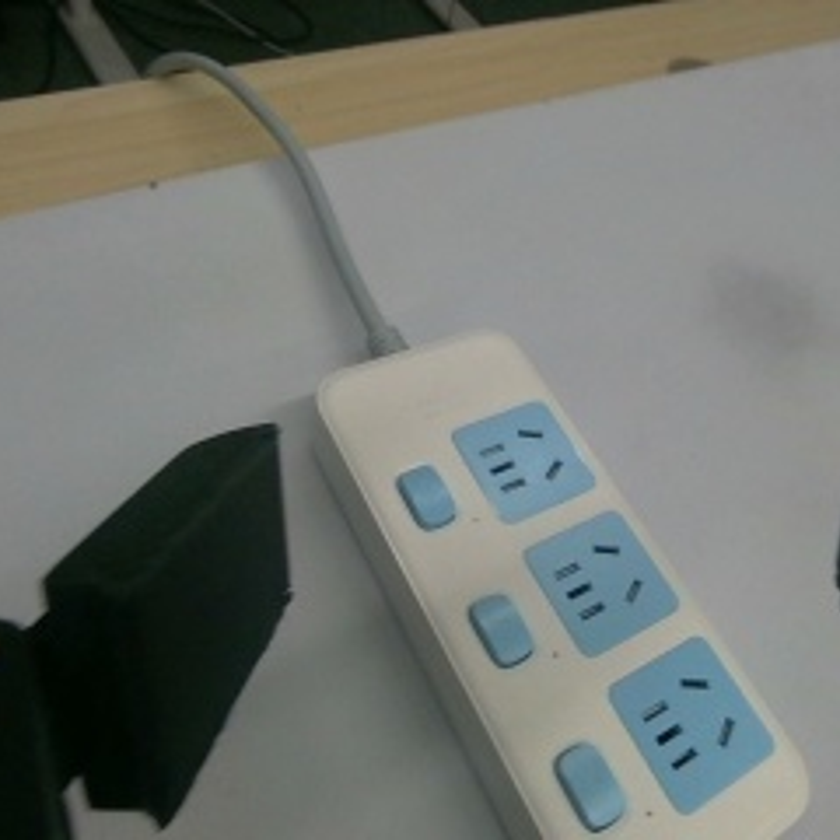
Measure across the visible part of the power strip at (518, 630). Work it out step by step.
Actual span ≈ 7.1 cm
Edges: (437, 685), (649, 543)
Span in pixels = √((649 − 437)² + (685 − 543)²) = 255 px
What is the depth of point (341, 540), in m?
0.232
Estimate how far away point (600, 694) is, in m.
0.191
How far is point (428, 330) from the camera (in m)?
0.285
